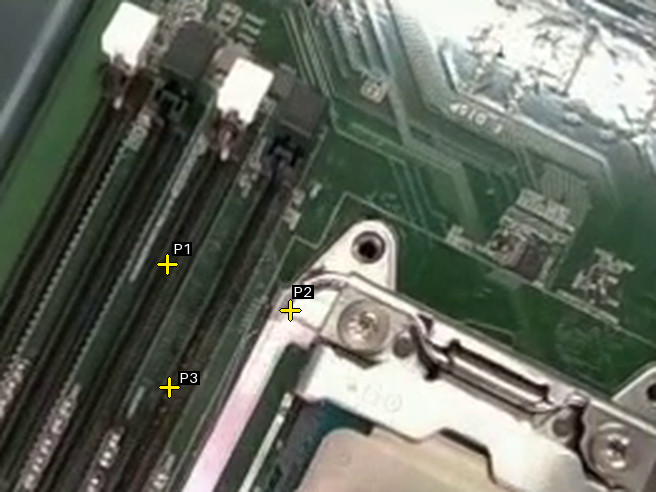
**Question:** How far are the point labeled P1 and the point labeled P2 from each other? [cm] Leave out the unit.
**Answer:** 2.3

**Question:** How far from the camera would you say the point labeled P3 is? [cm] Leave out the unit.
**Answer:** 17.0

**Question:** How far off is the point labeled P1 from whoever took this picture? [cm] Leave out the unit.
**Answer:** 17.1

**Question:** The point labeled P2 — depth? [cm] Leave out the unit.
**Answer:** 17.1

